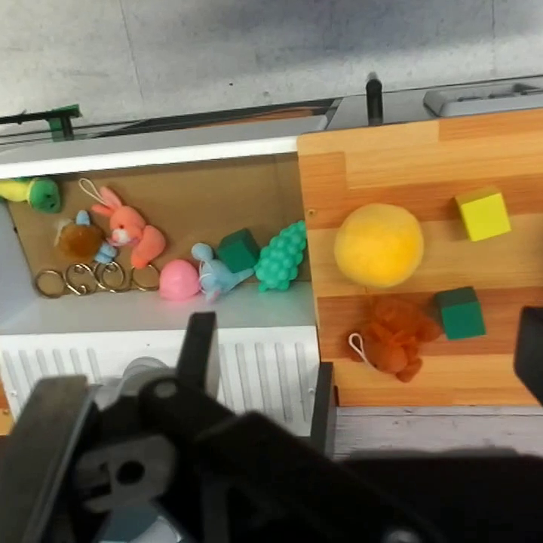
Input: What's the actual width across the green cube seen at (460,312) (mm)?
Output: I'd estimate 33 mm.
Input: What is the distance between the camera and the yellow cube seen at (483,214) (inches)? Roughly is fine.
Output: Looks like 16 in.
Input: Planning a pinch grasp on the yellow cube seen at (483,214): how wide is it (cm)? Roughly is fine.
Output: Probably around 3 cm.
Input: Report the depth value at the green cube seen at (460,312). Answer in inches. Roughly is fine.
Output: 17 in or so.
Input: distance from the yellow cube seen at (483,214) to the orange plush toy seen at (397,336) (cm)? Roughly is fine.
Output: Just about 11 cm.
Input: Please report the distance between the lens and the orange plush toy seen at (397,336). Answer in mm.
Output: 434 mm, roughly.
